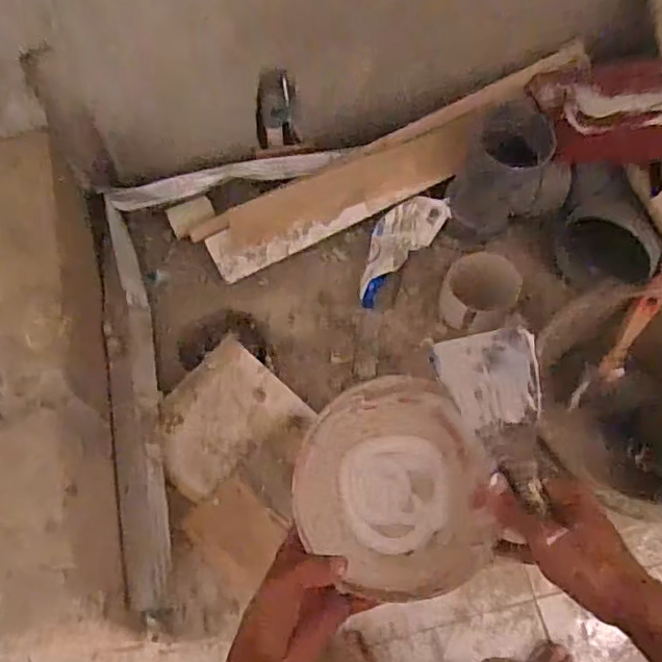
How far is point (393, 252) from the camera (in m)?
0.78
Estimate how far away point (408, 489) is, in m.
0.55
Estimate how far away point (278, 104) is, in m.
0.80
